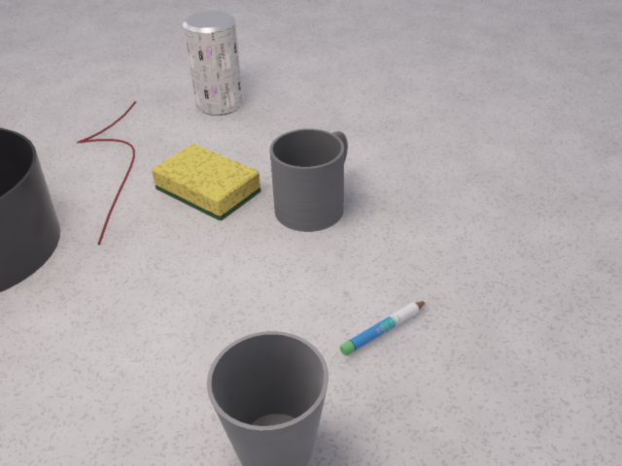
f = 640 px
What's the range from the camera to the mug at x=308, y=186 in mm? Number only.
Answer:
639
Between pixel x=271, y=378 and pixel x=580, y=397, what's the distance in mm? Number only.
Answer:
246
what is distance of the sponge at x=207, y=181 to the camera
[mm] Number only.
Answer:
702
Measure how far the cup at x=269, y=397 and pixel x=246, y=195 are from each other. [mm] Number only.
Answer:
280
Say the depth of pixel x=520, y=38. [mm] Number only.
Answer:
1039
How far does the cup at x=269, y=397 lie from the point of view of this shot in mm? Number only.
Answer:
491
Based on this photo, what's the distance between the mug at x=308, y=186 and the sponge at x=207, y=181 in mm? Number only.
Answer:
128
Under 1100 mm from the camera, pixel x=264, y=369? Return a boolean.
Answer:
true
